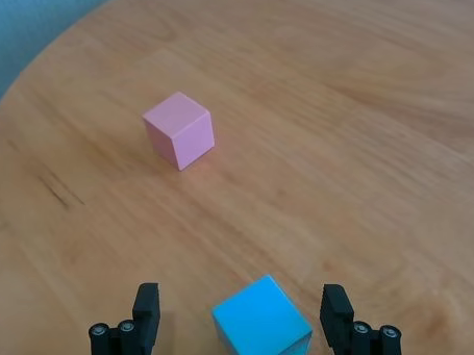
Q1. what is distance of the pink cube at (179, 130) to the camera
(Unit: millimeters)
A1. 239 millimeters

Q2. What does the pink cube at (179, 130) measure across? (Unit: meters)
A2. 0.043 meters

